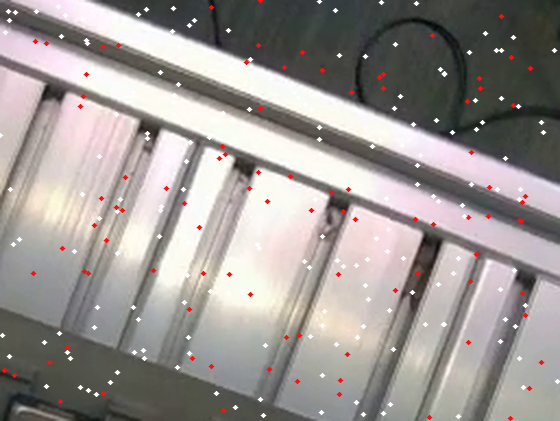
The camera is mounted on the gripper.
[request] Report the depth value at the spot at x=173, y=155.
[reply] The camera is 34.4 cm from the spot at x=173, y=155.
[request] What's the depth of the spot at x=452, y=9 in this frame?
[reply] Close to 130.6 cm.
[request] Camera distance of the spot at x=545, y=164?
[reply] Approximately 130.0 cm.
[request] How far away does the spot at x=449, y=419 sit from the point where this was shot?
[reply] Maybe 34.7 cm.
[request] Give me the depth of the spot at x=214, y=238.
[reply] I'd say 34.4 cm.
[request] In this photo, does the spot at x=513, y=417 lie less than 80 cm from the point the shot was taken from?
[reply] Yep.
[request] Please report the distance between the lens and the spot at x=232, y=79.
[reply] Depth: 35.2 cm.
